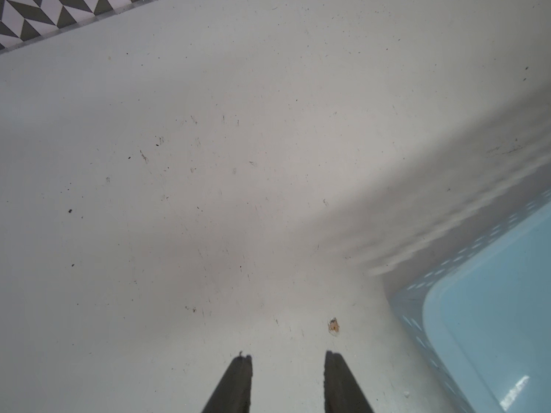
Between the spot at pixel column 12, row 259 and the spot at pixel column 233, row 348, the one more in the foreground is the spot at pixel column 233, row 348.
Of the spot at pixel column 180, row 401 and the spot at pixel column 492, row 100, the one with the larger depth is the spot at pixel column 492, row 100.
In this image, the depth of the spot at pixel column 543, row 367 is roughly 168 mm.
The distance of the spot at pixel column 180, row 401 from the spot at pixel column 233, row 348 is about 54 mm.
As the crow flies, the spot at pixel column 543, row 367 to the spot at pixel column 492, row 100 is 202 mm.
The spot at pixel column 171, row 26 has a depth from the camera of 295 mm.
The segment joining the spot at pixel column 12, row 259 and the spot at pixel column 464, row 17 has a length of 485 mm.
